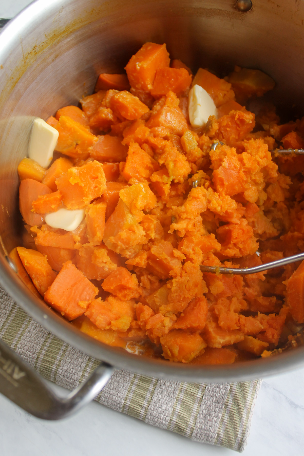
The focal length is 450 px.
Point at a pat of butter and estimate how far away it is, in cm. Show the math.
Pixel: (42, 142)
Endpoints: (42, 119), (42, 166)
Size in the image = 166 - 119 = 47 px
Real size ~ 3.1 cm
Distance = focal length * real size / size in the image = 450 * 3.1 / 47 = 29.7 cm
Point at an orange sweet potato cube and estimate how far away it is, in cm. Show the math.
Pixel: (70, 292)
Endpoints: (67, 319), (71, 261)
Size in the image = sqrt((71 - 67)**2 + (319 - 261)**2) = 58 px
Real size ~ 3.4 cm
Distance = focal length * real size / size in the image = 450 * 3.4 / 58 = 26.4 cm
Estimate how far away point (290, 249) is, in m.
0.30
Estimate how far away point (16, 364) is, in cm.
21.3
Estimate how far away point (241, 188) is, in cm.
29.0
